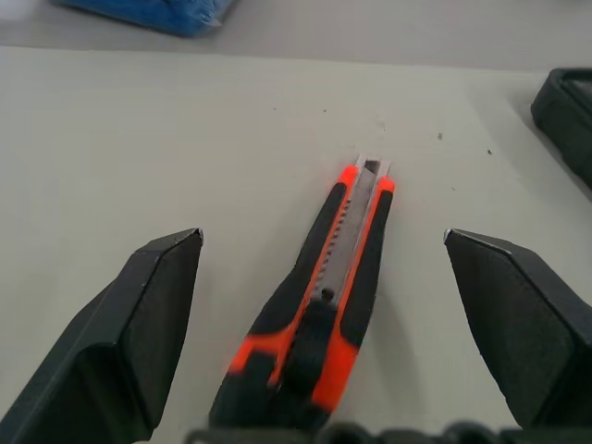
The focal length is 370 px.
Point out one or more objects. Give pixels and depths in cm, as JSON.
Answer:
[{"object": "knife", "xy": [328, 288], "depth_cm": 13.4}]

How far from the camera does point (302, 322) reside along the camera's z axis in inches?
4.87

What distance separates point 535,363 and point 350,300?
70 mm

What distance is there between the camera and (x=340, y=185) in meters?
0.175

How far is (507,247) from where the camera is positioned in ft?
0.260

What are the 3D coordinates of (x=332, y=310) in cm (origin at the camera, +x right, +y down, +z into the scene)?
(1.4, 2.9, 12.8)

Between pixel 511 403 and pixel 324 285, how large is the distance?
0.071 meters

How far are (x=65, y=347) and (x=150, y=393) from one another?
0.017 m

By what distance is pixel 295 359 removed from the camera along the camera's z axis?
115 mm

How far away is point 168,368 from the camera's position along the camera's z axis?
2.94 inches

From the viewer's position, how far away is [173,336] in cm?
7.7

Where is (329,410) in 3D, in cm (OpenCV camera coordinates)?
(1.1, 5.6, 11.2)

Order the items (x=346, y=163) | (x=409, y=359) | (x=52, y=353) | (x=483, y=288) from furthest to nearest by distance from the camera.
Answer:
1. (x=346, y=163)
2. (x=409, y=359)
3. (x=483, y=288)
4. (x=52, y=353)

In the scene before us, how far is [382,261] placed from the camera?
0.165 m

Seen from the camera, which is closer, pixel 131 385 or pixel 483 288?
pixel 131 385

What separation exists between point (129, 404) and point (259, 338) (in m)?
0.057

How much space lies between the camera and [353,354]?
0.122m

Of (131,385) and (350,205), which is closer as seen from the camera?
(131,385)
